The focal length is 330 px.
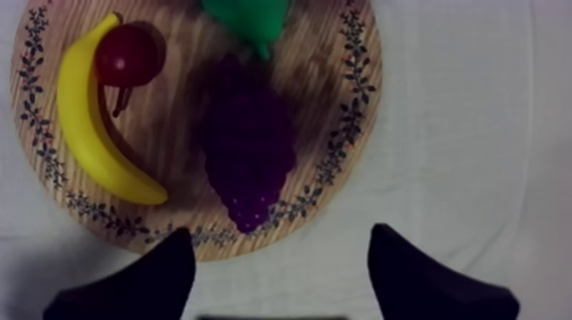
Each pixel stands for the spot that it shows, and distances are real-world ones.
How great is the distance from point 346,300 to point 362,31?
0.263 metres

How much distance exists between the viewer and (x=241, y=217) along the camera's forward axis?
24.0 centimetres

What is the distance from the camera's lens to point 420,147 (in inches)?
11.63

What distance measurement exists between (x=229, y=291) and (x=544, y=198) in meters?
0.397

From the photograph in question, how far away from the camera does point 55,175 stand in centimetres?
21.6

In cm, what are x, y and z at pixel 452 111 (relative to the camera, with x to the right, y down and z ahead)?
(15.2, -4.8, 29.3)

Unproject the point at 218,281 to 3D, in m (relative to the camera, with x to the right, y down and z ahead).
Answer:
(-0.070, 0.110, 0.283)

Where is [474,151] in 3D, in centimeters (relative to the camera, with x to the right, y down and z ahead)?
(18.9, -1.0, 31.3)

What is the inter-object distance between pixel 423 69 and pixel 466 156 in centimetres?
10.7

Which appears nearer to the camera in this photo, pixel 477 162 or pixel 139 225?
pixel 139 225

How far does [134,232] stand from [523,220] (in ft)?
1.493

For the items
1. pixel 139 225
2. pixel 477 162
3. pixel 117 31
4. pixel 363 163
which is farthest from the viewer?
pixel 477 162

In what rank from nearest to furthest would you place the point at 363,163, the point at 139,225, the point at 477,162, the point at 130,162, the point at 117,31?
the point at 117,31 → the point at 130,162 → the point at 139,225 → the point at 363,163 → the point at 477,162

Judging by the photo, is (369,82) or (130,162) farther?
(369,82)

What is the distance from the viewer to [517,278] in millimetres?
379

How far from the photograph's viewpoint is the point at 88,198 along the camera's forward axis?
229 millimetres

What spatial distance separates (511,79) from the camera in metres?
0.302

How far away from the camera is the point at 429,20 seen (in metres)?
0.263

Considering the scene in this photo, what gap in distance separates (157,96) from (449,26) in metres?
0.264

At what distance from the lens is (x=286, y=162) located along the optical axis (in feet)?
0.732

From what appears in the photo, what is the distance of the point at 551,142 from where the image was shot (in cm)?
33.3

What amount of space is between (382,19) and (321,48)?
2.45 inches

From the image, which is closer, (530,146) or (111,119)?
(111,119)
